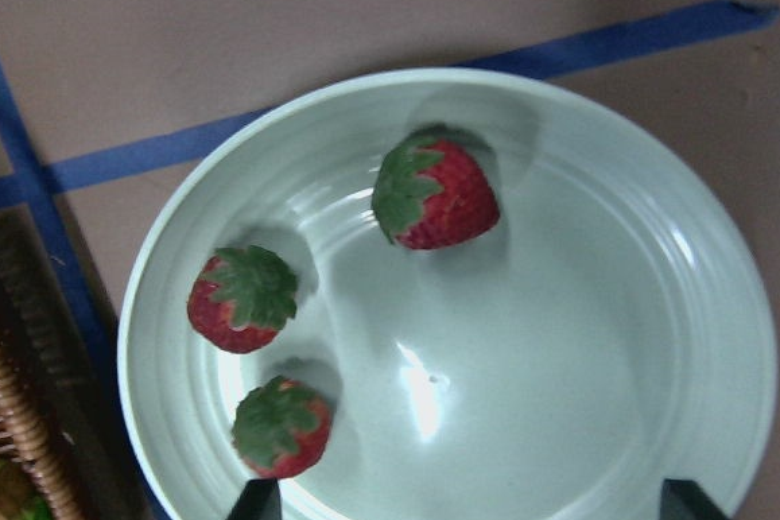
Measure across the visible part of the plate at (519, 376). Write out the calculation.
Physical size ≈ 19.1 cm
Opposite edges: (120, 342), (773, 342)
Apparent size = 773 − 120 = 653 px
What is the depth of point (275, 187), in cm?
18.7
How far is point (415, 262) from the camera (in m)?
0.20
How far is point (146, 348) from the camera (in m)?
0.20
